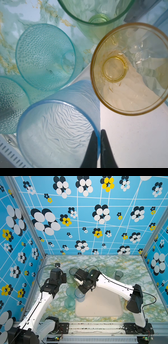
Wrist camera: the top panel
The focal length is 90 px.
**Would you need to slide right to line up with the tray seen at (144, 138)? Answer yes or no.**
yes

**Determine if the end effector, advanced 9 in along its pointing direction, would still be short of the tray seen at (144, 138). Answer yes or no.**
no

